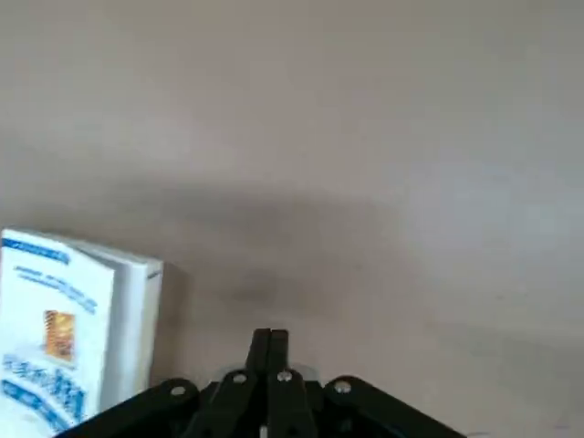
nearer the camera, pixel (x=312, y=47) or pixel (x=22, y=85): pixel (x=312, y=47)
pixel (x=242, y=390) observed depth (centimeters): 10
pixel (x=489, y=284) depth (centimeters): 27
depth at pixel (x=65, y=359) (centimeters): 32
